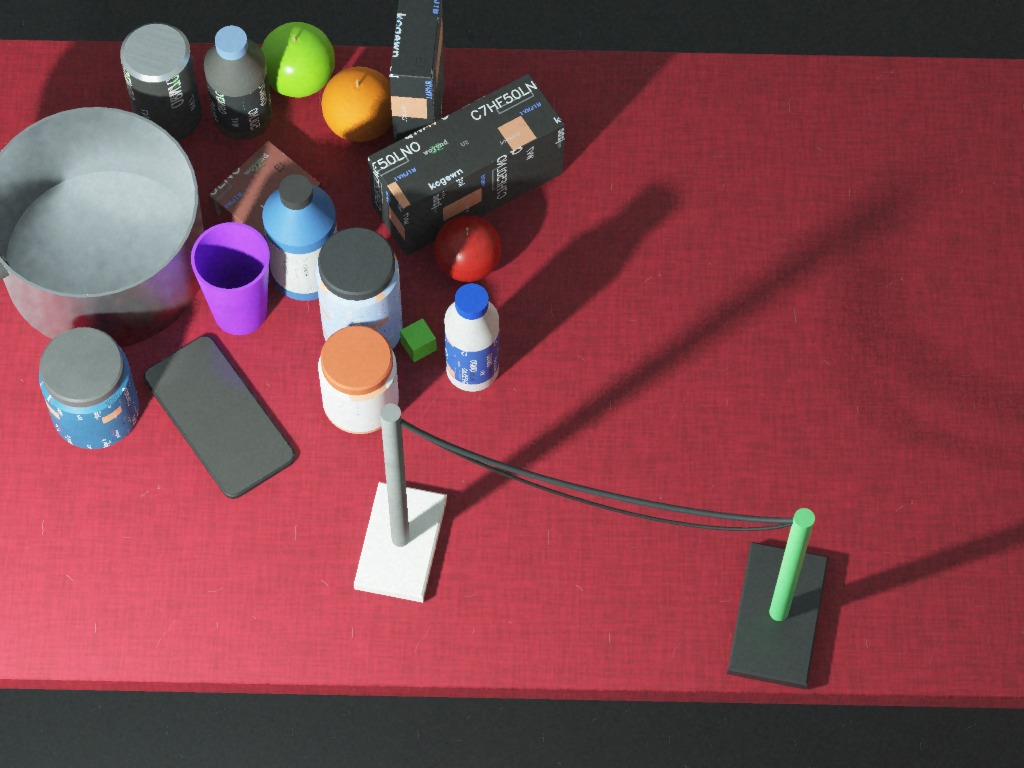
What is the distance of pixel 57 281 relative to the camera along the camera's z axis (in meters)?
2.632

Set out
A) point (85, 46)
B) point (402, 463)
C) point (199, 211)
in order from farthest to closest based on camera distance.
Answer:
1. point (85, 46)
2. point (199, 211)
3. point (402, 463)

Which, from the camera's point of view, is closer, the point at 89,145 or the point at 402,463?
the point at 402,463

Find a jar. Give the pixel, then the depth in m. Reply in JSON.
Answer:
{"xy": [88, 388], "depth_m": 2.474}

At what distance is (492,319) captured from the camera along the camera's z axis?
8.190ft

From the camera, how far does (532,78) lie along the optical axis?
8.975 feet

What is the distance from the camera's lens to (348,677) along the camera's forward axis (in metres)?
2.470

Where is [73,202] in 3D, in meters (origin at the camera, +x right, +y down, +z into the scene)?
(-0.423, -0.175, 2.668)

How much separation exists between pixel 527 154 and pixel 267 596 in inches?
19.11

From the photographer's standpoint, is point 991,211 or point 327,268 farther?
point 991,211

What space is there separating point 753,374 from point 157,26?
2.140 feet

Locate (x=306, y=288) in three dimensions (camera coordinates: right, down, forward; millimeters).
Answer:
(-194, -90, 2606)

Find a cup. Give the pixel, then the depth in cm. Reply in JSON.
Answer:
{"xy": [233, 275], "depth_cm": 260.9}

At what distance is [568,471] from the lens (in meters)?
2.556

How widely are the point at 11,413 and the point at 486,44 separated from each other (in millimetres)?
1366

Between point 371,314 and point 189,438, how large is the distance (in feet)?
0.692

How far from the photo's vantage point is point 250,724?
3363 millimetres

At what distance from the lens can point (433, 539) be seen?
8.236 feet

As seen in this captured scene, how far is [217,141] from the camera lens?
106.40 inches
